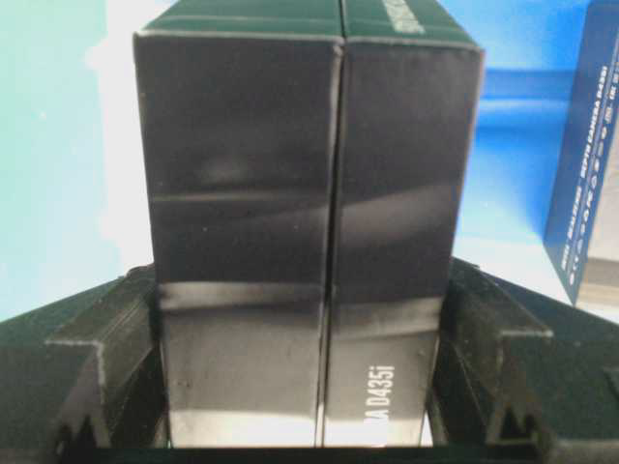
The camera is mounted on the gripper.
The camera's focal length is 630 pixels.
1. which is nearer, the box at pixel (310, 222) or the spot at (23, 296)
Reply in plain English.
Depth-wise, of the box at pixel (310, 222) and the spot at (23, 296), the nearer is the box at pixel (310, 222).
2. What's the depth of the spot at (140, 82) in this frame? Measure in millimetres. Reply in plain English.
The picture puts the spot at (140, 82) at a depth of 86 millimetres.
3. How far away does the spot at (267, 338) sit from the point where this was shot? Measure in millimetres. Reply in plain English.
The spot at (267, 338) appears at a camera distance of 111 millimetres.
4. What's the z-distance of the spot at (131, 272) from the camera? Measure in millimetres. Reply in plain English.
The distance from the camera to the spot at (131, 272) is 130 millimetres.
5. How much distance separates the camera from the spot at (296, 43)? Measure in millimetres. Reply in plain English.
In camera coordinates, the spot at (296, 43) has a depth of 85 millimetres.
6. How far would I have to move to get from the spot at (223, 42) to the box at pixel (310, 222) in a straight line? Measure in millimetres. Reply in plain English.
Going straight from the spot at (223, 42) to the box at pixel (310, 222) covers 30 millimetres.
7. What's the length of the vector from the spot at (267, 338) to the spot at (296, 43)? Measure in millimetres. Reply in plain English.
The direct distance between the spot at (267, 338) and the spot at (296, 43) works out to 52 millimetres.
